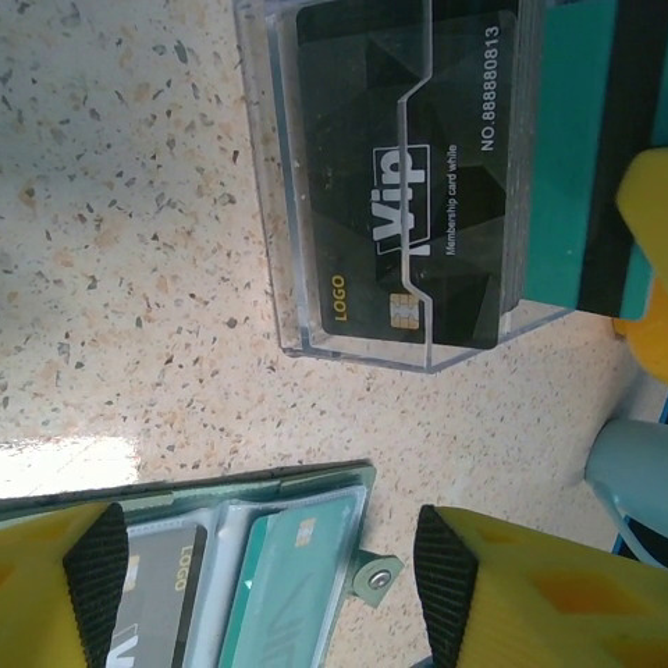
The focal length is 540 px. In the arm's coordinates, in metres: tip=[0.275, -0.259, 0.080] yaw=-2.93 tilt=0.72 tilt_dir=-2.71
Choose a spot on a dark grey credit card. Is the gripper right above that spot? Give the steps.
Dark grey credit card: at (149, 636)
Spot straight below the gripper: (99, 397)
Error right in the picture ~ 0.004 m
Error up in the picture ~ -0.079 m
Picture right, in the arm's axes = (cos(yaw), sin(yaw)) = (cos(-2.93), sin(-2.93)) = (-0.978, -0.210)
Picture up, in the arm's axes = (-sin(yaw), cos(yaw)) = (0.210, -0.978)
Move = error right * picture right + error up * picture up = 0.004 * (-0.978, -0.210) + (-0.079) * (0.210, -0.978) = (-0.021, 0.076) m
Goal = tip + move = (0.275, -0.259) + (-0.021, 0.076) = (0.254, -0.183) m
Length of the move = sqrt((-0.021)**2 + 0.076**2) = 0.079 m
Lined up (within 0.02 m)? 0.079 >= 0.02, so no
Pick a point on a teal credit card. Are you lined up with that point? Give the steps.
Teal credit card: at (298, 546)
Spot straight below the gripper: (99, 397)
Error right in the picture ~ 0.063 m
Error up in the picture ~ -0.074 m
Picture right, in the arm's axes = (cos(yaw), sin(yaw)) = (cos(-2.93), sin(-2.93)) = (-0.978, -0.210)
Picture up, in the arm's axes = (-sin(yaw), cos(yaw)) = (0.210, -0.978)
Move = error right * picture right + error up * picture up = 0.063 * (-0.978, -0.210) + (-0.074) * (0.210, -0.978) = (-0.077, 0.059) m
Goal = tip + move = (0.275, -0.259) + (-0.077, 0.059) = (0.198, -0.200) m
Length of the move = sqrt((-0.077)**2 + 0.059**2) = 0.097 m
Lined up (within 0.02 m)? 0.097 >= 0.02, so no
